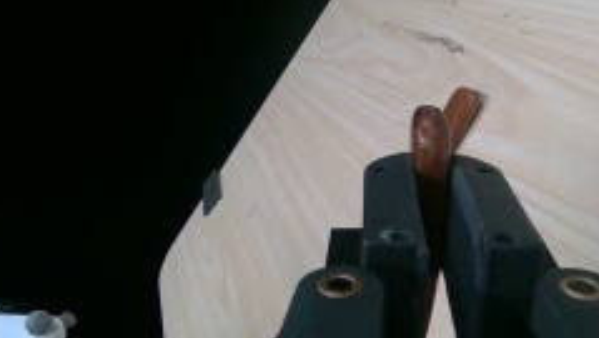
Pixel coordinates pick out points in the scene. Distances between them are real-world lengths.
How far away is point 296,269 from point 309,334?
22.9 centimetres

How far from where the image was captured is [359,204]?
265 millimetres

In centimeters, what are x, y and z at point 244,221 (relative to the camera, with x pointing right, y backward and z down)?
(-3.6, -37.3, 3.5)

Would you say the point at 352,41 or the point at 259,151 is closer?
the point at 352,41

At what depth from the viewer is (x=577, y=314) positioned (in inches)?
2.33

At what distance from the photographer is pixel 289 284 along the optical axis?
287mm

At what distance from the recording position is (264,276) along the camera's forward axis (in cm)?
31.4

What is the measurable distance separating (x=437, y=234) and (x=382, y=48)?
0.781 feet

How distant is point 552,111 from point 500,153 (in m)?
0.03

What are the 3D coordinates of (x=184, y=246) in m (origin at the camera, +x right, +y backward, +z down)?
(-0.089, -0.447, 0.061)

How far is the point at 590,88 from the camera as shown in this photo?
0.18 metres

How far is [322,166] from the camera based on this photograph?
0.32 m

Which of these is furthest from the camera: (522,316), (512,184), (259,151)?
(259,151)

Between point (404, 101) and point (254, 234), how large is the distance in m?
0.13

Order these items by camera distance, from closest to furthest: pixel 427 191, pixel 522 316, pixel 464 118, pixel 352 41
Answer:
pixel 522 316
pixel 427 191
pixel 464 118
pixel 352 41

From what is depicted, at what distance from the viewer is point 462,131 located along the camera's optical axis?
22.2 centimetres

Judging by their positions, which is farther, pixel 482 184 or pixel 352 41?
pixel 352 41

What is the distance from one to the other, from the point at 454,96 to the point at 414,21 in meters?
0.09

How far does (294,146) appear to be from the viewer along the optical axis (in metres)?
0.36

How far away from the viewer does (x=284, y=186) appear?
0.35m

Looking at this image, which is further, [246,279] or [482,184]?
[246,279]

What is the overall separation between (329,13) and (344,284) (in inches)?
14.74

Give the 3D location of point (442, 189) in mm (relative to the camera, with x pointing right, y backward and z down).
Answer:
(26, -96, 4)
